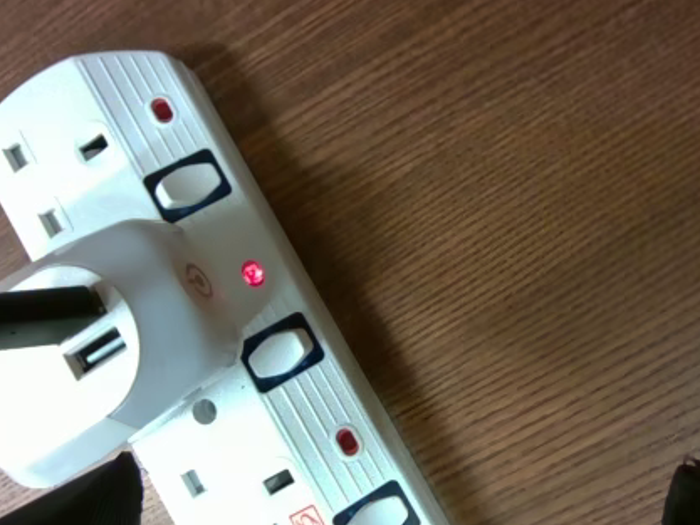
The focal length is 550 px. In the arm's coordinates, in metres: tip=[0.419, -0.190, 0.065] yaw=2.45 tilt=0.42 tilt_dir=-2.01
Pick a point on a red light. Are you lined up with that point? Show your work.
Red light: at (250, 267)
Spot straight below the gripper: (431, 399)
Offset right in the picture ≈ -0.050 m
Offset up in the picture ≈ 0.039 m
Picture right, in the arm's axes = (cos(yaw), sin(yaw)) = (cos(2.45), sin(2.45)) = (-0.770, 0.638)
Picture up, in the arm's axes = (-sin(yaw), cos(yaw)) = (-0.638, -0.770)
Move = offset right * picture right + offset up * picture up = -0.050 * (-0.770, 0.638) + 0.039 * (-0.638, -0.770) = (0.014, -0.062) m
Target = tip + move = (0.419, -0.190) + (0.014, -0.062) = (0.433, -0.252) m
Length of the move = sqrt(0.014^2 + (-0.062)^2) = 0.064 m
Lined up (within 0.02 m)? 0.064 >= 0.02, so no
